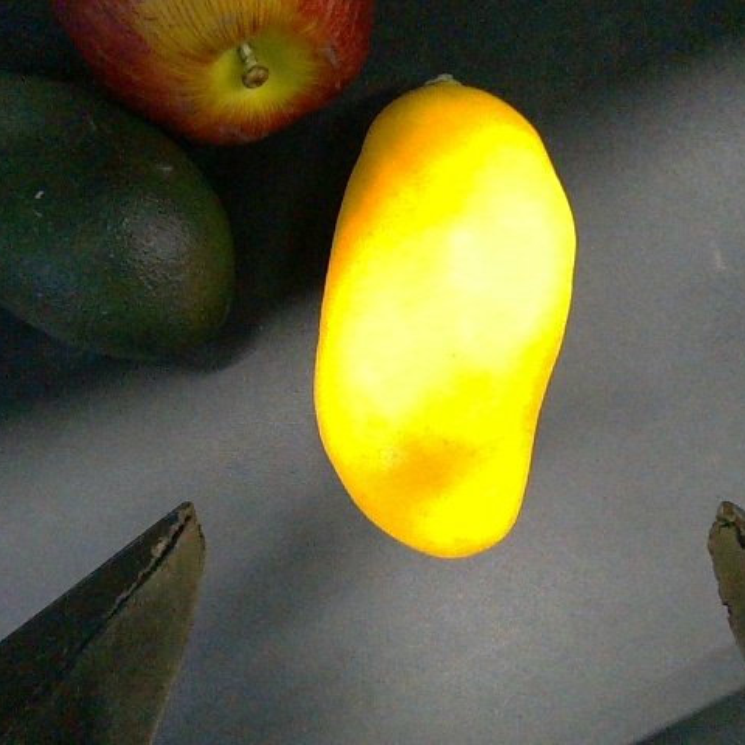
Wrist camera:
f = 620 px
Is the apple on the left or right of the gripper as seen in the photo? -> Left
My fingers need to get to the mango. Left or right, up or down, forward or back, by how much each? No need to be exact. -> 0 cm right / 2 cm up / 5 cm forward
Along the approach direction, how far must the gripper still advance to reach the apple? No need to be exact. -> 8 cm
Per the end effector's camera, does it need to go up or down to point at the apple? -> Up
